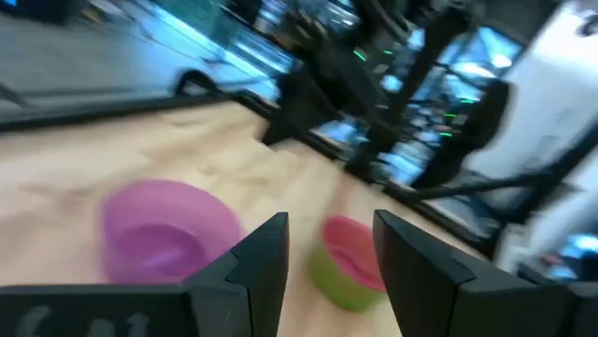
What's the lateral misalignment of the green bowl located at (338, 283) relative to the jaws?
From here, 0.029 metres to the right.
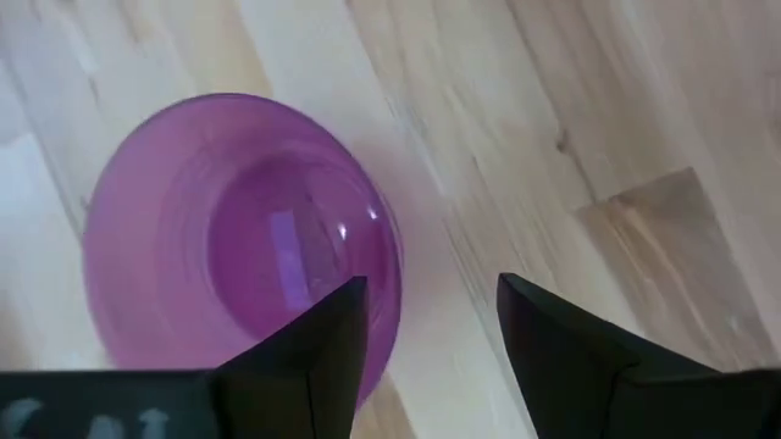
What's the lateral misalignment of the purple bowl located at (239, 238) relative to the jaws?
From here, 0.078 metres to the left.
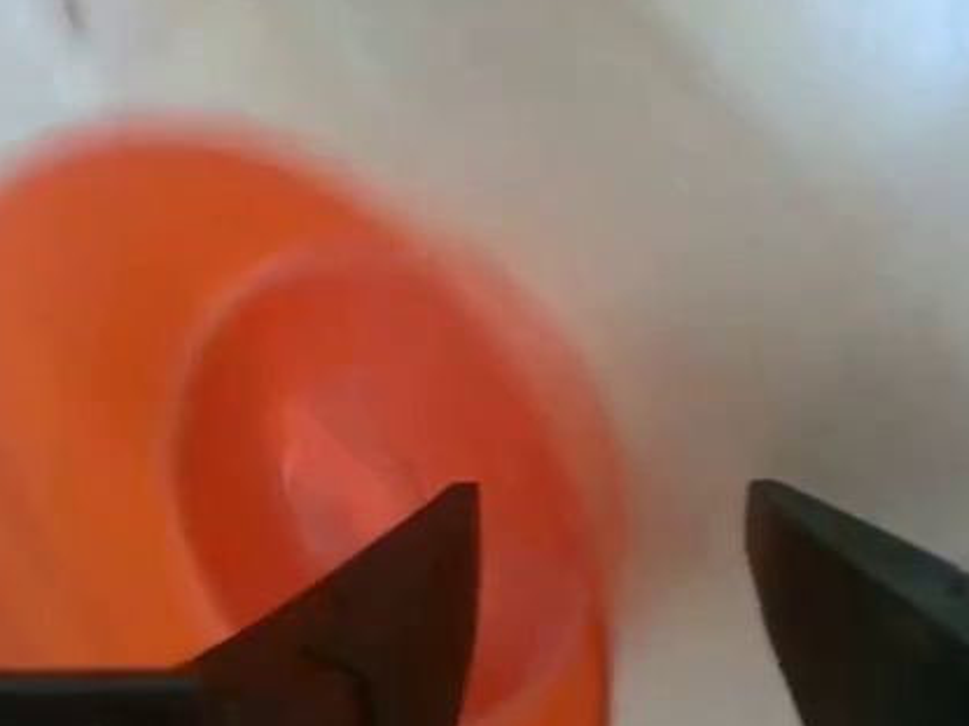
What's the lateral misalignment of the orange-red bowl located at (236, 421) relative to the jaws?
From here, 0.068 metres to the left.
